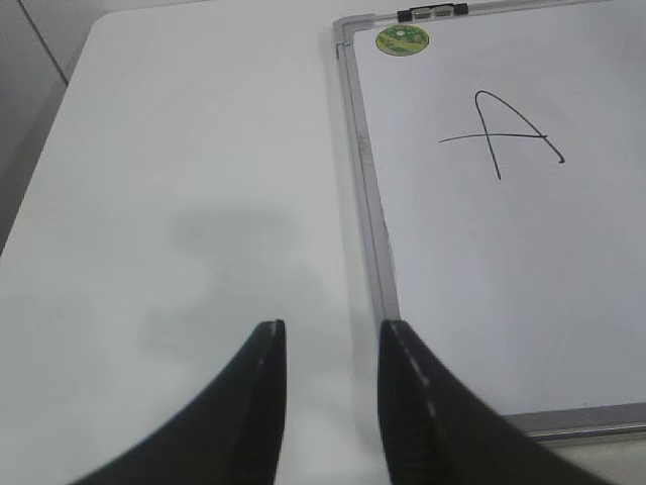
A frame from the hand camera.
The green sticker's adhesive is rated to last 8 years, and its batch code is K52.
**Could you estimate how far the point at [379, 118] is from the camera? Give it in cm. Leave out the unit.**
43.1

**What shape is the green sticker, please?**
The green sticker is oval.

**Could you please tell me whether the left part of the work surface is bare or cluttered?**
It is bare.

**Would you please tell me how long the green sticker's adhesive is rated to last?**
8 years

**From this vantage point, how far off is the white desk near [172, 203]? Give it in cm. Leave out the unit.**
39.2

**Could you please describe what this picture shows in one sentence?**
Two dark gripper fingers point towards a white surface, where a grey-framed whiteboard with a letter A drawn on it is lying.

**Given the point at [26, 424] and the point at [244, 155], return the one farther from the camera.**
point at [244, 155]

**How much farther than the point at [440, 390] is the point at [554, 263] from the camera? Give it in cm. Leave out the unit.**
24.5

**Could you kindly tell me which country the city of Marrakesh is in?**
Marrakesh is in Morocco.

